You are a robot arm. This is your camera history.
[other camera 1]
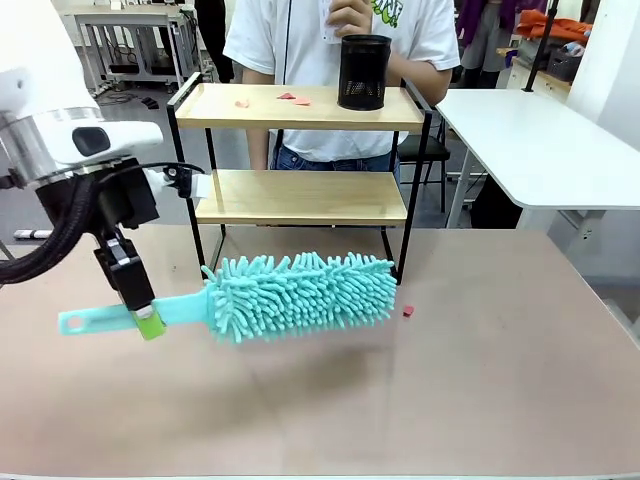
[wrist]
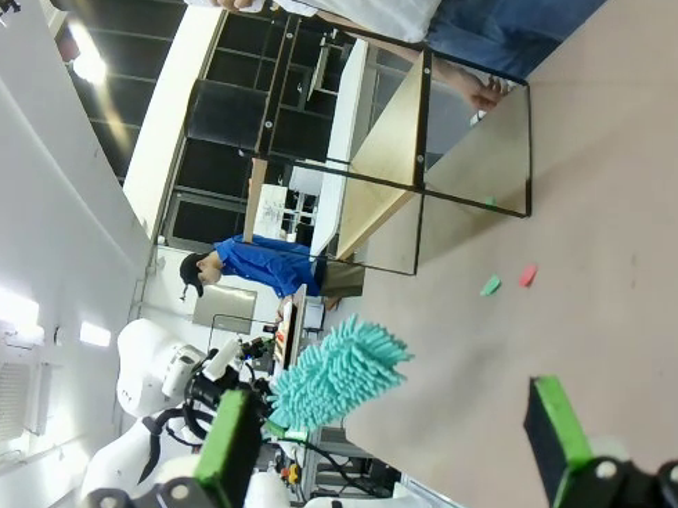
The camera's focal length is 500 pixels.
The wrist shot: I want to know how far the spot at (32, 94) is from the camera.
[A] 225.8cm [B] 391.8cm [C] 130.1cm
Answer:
[A] 225.8cm
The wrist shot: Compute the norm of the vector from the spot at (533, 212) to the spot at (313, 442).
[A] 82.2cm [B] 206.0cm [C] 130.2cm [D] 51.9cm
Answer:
[B] 206.0cm
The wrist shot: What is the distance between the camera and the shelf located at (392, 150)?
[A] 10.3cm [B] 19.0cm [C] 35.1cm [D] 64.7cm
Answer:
[D] 64.7cm
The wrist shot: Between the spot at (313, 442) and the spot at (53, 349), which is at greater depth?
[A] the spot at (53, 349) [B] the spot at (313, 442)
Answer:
[A] the spot at (53, 349)
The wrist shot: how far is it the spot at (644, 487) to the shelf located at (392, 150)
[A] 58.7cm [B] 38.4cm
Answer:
[A] 58.7cm
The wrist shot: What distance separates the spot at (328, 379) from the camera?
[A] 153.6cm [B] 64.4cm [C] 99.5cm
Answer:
[B] 64.4cm
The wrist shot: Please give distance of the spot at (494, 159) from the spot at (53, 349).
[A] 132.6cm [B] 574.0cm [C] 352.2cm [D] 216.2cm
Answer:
[C] 352.2cm
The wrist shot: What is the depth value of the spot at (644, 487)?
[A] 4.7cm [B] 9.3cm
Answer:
[B] 9.3cm
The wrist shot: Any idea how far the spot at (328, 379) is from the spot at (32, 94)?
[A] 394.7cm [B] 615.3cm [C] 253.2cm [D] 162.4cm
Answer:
[C] 253.2cm
